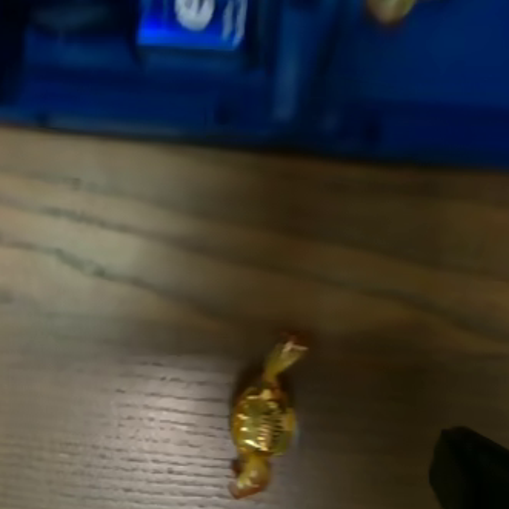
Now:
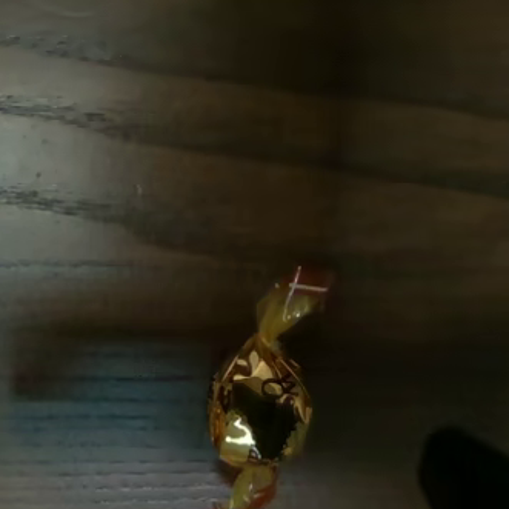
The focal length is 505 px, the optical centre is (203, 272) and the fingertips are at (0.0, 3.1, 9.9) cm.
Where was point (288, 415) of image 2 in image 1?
[277, 423]
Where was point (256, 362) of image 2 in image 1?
[263, 390]
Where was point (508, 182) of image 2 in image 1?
[416, 299]
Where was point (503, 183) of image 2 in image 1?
[414, 299]
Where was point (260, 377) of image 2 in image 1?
[264, 398]
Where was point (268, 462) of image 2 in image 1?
[265, 452]
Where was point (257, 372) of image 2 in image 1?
[263, 395]
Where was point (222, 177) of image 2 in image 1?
[248, 279]
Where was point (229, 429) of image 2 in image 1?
[242, 431]
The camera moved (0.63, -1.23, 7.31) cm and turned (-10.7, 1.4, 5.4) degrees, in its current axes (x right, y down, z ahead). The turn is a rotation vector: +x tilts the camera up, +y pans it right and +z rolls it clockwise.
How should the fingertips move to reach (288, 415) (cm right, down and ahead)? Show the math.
Match in image 1: (277, 423)
Lens distortion: small
Corrected for the turn = (277, 423) rotated by (10.7, -1.4, -5.4) degrees = (271, 318)
Shift in y = 318 − 415 = -97 px
Pixels from centre = 318 − 272 = 46 px
Depth = (focal length × move down − pixels from centre × move ahead) / shift = (505 × (-1.23) − 46 × 7.31) / (-97) = (-621.15 − 336.26) / (-97) = -957.41 / (-97) = 9.9 cm
Right of the camera = (x − centre x) × depth / focal length = (288 − 203) × 9.9 / 505 = 1.7 cm
Down from the camera = (y − centre y) × depth / focal length = (415 − 272) × 9.9 / 505 = 2.8 cm
From the fingertips = (right, down, depth) − fingertips = (1.7, 2.8, 9.9) − (0.0, 3.1, 9.9) = (1.7, -0.3, 0.0) cm
Between the fingers? yes
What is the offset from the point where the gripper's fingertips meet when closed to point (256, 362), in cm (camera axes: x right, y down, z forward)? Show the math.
Match in image 1: (263, 390)
Lens distortion: small
Corrected for the turn = (263, 390) rotated by (10.7, -1.4, -5.4) degrees = (255, 288)
Shift in y = 288 − 362 = -74 px
Pixels from centre = 288 − 272 = 16 px
Depth = (focal length × move down − pixels from centre × move ahead) / shift = (505 × (-1.23) − 16 × 7.31) / (-74) = (-621.15 − 116.96) / (-74) = -738.11 / (-74) = 10.0 cm
Right of the camera = (x − centre x) × depth / focal length = (256 − 203) × 10.0 / 505 = 1.0 cm
Down from the camera = (y − centre y) × depth / focal length = (362 − 272) × 10.0 / 505 = 1.8 cm
From the fingertips = (right, down, depth) − fingertips = (1.0, 1.8, 10.0) − (0.0, 3.1, 9.9) = (1.0, -1.3, 0.1) cm
Between the fingers? maybe
